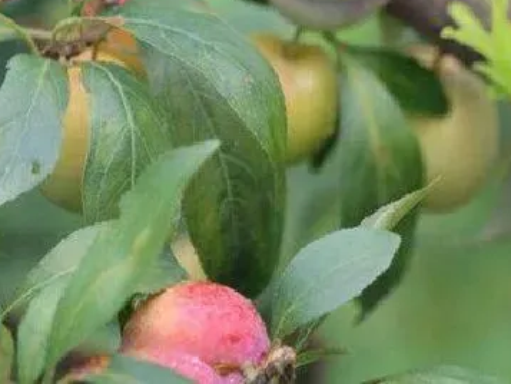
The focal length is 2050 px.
pixel (173, 80) depth (from camera) (mm): 493
the yellow-green fruit seen at (455, 135) z-depth (mm): 595
farther one between the leaf with spots seen at (229, 116) and pixel (334, 92): pixel (334, 92)
